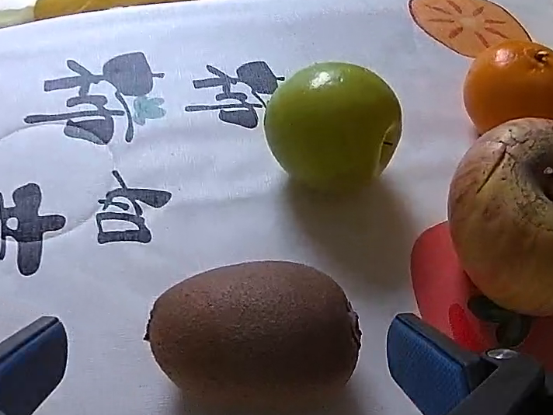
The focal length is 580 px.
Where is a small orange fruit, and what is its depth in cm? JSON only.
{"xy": [514, 80], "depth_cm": 23.8}
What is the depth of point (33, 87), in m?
0.29
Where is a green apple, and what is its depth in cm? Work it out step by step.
Position in the image: (333, 122)
Endpoints: (287, 78), (381, 172)
Apparent size = sqrt((381 - 287)**2 + (172 - 78)**2) = 133 px
True size ~ 5.3 cm
Depth = focal length * true size / apparent size = 580 * 5.3 / 133 = 23.1 cm
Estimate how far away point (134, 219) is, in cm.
23.6
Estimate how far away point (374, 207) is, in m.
0.24
